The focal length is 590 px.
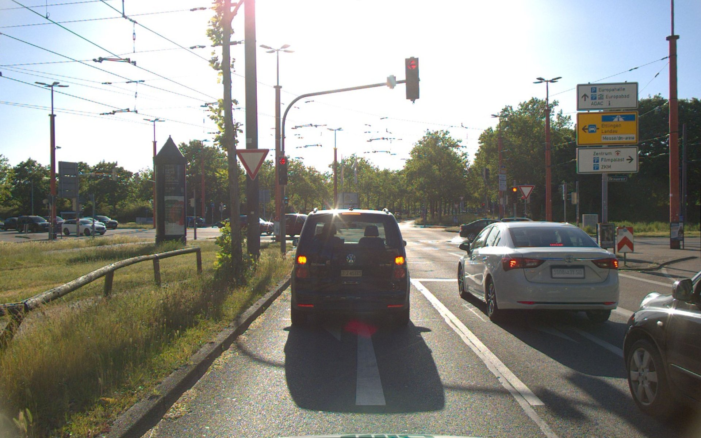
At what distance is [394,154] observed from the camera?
127 ft

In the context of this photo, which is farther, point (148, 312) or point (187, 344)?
point (148, 312)

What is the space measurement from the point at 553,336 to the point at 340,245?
3.65 m

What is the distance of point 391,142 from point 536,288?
28.9 m

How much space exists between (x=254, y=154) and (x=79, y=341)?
9.17 metres

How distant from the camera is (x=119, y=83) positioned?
21936 millimetres

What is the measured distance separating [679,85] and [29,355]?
31957mm

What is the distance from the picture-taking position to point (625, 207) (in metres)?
69.2

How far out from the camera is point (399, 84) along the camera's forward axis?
17.2 m

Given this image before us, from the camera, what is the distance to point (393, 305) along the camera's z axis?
7958mm

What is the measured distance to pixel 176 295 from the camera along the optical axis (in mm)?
8448

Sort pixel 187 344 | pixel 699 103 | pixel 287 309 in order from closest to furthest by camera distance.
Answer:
pixel 187 344
pixel 287 309
pixel 699 103

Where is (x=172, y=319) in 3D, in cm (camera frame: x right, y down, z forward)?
(-230, 125, 739)

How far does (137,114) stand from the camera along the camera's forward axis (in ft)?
71.8

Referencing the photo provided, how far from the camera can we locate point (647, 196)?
66.6 metres

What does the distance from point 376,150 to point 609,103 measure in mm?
16746

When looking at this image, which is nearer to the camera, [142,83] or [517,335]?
[517,335]

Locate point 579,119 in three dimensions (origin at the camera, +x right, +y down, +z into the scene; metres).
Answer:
(8.51, -3.49, 22.47)

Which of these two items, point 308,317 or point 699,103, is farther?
point 699,103

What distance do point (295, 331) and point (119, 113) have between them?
16.9 m

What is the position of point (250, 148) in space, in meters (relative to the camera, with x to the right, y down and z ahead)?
(-2.60, -1.56, 14.51)

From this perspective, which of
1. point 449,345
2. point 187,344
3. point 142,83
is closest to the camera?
point 187,344

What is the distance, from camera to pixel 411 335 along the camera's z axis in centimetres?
780
